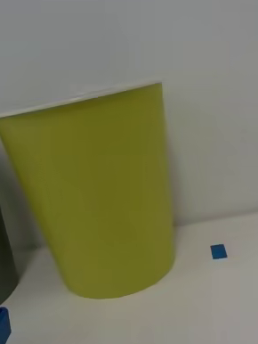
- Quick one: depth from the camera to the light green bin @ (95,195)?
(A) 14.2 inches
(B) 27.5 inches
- A
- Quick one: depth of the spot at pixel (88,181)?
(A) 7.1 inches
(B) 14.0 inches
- B
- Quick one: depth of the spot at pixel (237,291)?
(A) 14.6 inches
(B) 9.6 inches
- A
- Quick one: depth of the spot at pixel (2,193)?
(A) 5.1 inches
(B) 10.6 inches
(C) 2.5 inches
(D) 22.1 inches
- D
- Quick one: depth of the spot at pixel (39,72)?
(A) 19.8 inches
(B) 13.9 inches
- A
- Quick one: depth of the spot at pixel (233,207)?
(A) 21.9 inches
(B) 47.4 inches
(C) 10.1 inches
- A
